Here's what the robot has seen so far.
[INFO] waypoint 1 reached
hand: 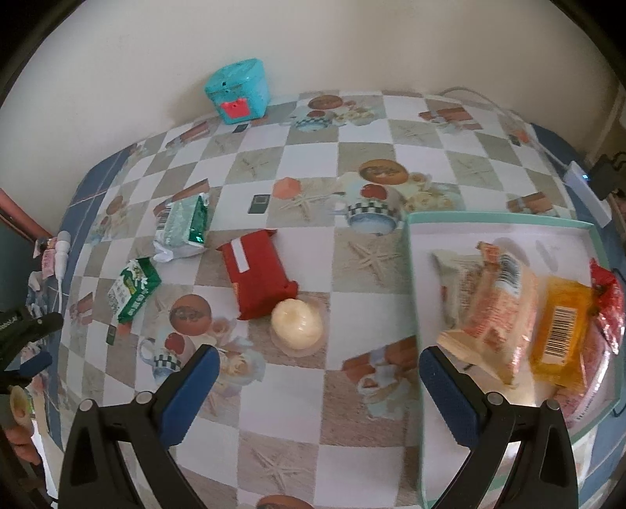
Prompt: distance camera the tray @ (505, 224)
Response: I'd estimate 17.9 cm.

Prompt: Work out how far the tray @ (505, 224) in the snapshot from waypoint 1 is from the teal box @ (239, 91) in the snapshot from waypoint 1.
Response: I'd say 36.6 cm.

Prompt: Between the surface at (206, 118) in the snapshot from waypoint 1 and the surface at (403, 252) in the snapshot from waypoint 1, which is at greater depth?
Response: The surface at (206, 118) in the snapshot from waypoint 1, I'd say.

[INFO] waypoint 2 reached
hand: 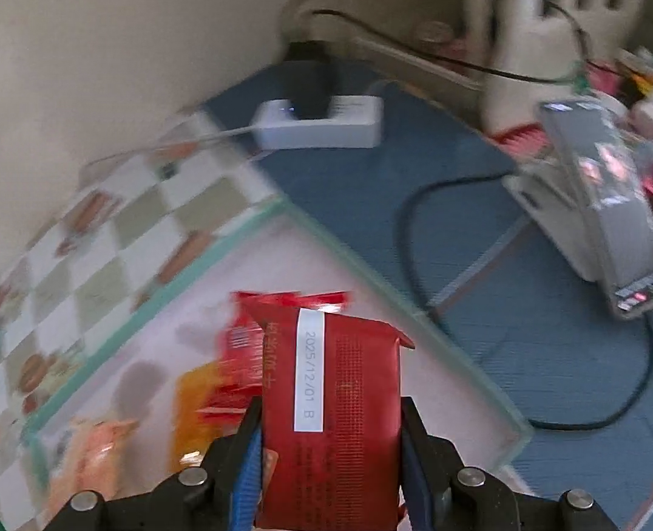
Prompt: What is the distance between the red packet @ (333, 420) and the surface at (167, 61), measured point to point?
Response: Best guess: 46.2 cm.

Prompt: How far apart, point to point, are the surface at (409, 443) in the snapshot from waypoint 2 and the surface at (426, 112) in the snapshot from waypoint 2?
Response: Approximately 34.4 cm.

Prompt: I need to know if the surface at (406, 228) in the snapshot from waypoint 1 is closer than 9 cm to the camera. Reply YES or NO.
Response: NO

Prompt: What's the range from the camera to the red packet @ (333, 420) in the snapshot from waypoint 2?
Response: Close to 9.5 cm.

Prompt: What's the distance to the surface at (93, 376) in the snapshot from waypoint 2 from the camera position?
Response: It's about 24.6 cm away.

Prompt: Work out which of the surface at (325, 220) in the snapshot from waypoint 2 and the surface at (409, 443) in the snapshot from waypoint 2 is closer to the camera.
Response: The surface at (409, 443) in the snapshot from waypoint 2, it seems.

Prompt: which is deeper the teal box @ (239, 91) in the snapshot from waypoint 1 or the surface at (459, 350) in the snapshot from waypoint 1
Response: The teal box @ (239, 91) in the snapshot from waypoint 1 is the more distant one.

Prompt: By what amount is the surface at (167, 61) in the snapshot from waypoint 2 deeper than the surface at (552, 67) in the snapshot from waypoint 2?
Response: 9.6 cm behind.

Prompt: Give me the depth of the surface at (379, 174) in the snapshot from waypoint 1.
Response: 23.3 cm.

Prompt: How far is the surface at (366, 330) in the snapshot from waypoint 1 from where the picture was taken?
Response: Somewhere near 18.0 cm.

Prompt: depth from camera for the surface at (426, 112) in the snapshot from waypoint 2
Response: Looks like 35.3 cm.

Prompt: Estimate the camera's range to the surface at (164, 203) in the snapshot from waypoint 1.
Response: Roughly 26.9 cm.

